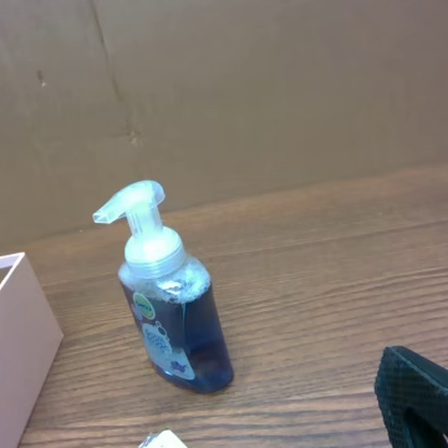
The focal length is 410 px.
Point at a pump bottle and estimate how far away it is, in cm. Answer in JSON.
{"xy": [171, 311], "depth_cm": 27.2}
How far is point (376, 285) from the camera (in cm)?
38.0
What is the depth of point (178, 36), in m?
0.529
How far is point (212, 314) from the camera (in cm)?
28.5
